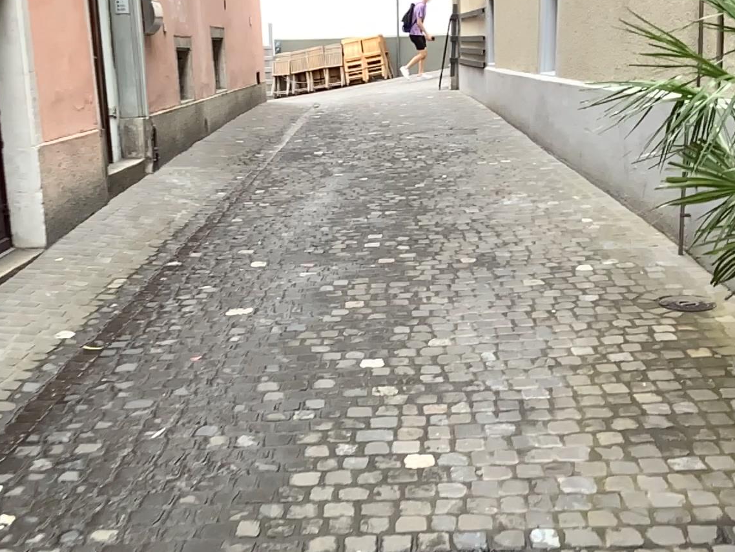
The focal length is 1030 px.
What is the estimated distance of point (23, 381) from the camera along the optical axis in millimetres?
4090

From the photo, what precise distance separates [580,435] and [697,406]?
0.48 meters

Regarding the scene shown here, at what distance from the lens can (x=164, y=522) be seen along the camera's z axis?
296cm

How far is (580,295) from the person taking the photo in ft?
16.0

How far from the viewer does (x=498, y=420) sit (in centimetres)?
351

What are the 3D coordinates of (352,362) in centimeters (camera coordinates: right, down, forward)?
(-6, 35, 413)

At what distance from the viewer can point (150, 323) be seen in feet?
16.0

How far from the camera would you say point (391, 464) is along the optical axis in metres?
3.23

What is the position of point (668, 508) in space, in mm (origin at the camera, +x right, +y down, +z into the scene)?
(844, 651, 2875)

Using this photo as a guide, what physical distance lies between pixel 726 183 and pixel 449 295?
2.62 metres

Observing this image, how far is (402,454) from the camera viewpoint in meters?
3.29

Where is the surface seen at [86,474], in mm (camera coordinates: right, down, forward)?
(-890, 628, 3284)

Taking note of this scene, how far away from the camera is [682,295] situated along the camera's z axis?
15.9 feet

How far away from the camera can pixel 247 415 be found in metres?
3.67
